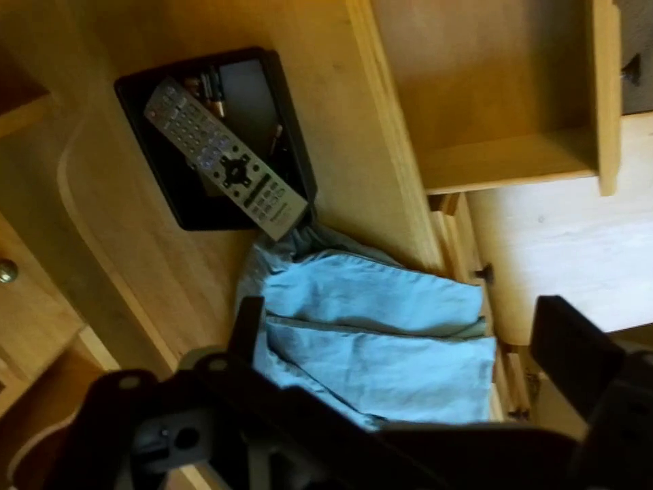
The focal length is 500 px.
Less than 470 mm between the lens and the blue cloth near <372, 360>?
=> nope
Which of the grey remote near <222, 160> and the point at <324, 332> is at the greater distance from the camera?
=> the point at <324, 332>
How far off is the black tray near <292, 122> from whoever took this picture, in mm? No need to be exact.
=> 465 mm
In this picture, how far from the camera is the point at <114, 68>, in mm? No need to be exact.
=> 512 mm
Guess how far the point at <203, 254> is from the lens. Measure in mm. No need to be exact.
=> 635 mm
